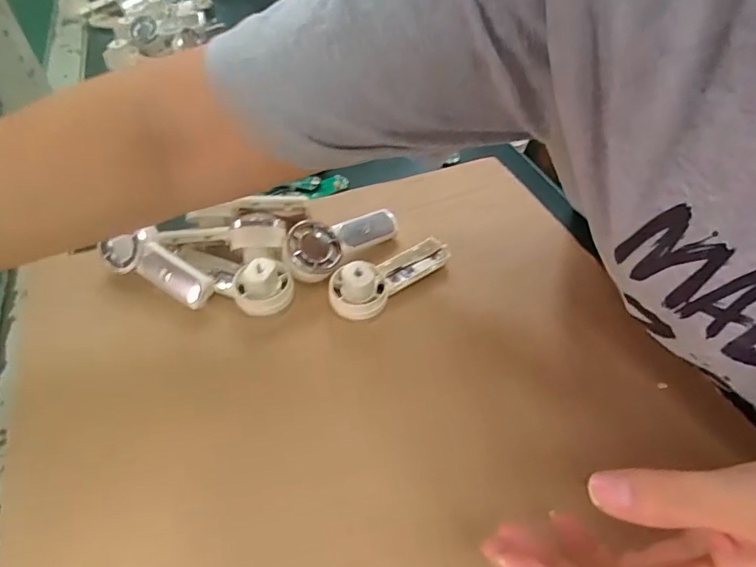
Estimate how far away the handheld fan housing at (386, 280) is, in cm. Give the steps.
Opposite edges: (328, 294), (449, 257)
Actual size ≈ 9.0 cm
Size in pixels = sqrt((449 - 328)^2 + (294 - 257)^2) = 127 px
Focal length ≈ 490 px
Distance from the camera = focal length * actual size / size in pixels = 490 * 9.0 / 127 = 34.7 cm
